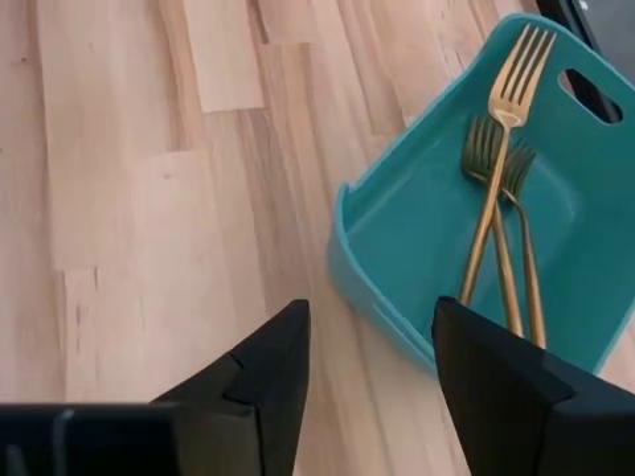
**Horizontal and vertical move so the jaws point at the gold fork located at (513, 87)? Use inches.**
right by 4.0, up by 2.0

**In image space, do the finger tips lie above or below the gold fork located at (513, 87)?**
below

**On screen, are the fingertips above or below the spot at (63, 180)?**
below

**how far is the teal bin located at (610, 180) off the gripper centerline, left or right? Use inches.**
right by 6.8

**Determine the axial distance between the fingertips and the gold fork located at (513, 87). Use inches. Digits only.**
7.4

